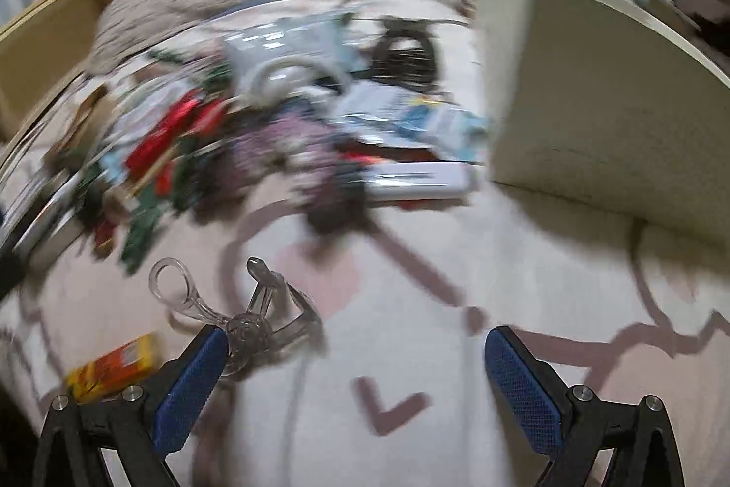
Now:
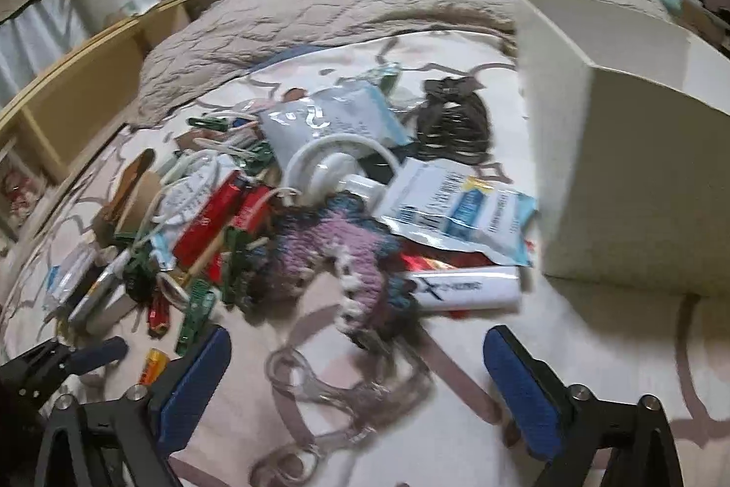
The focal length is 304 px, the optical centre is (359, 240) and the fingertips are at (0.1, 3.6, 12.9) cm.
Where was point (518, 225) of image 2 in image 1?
[466, 132]
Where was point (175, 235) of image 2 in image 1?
[127, 151]
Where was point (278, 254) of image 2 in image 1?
[229, 154]
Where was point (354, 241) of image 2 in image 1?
[304, 139]
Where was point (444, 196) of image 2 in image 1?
[393, 107]
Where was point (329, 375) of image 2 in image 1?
[276, 265]
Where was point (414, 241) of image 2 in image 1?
[364, 143]
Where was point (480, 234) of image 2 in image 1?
[427, 136]
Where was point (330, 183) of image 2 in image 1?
[283, 92]
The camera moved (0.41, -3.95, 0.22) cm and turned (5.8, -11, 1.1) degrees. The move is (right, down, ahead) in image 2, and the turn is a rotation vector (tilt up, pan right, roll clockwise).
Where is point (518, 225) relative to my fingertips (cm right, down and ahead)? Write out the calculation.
Match in image 1: (466, 132)
Lens distortion: too large to triangulate
Depth by eye: about 14.9 cm
Right of the camera: about 8.7 cm
Down from the camera: about -0.8 cm
Offset = (right, down, depth) - fingertips = (8.7, -0.8, 14.9) - (0.1, 3.6, 12.9) = (8.6, -4.4, 2.0) cm
If I closed now, would that point be between the fingertips? no
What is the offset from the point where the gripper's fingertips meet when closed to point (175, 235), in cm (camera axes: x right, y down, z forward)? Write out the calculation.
Match in image 1: (127, 151)
Lens distortion: too large to triangulate
Depth by eye: about 20.3 cm
Right of the camera: about -14.1 cm
Down from the camera: about -0.4 cm
Offset = (right, down, depth) - fingertips = (-14.1, -0.4, 20.3) - (0.1, 3.6, 12.9) = (-14.2, -4.0, 7.4) cm
If I closed now, would that point be between the fingertips? no
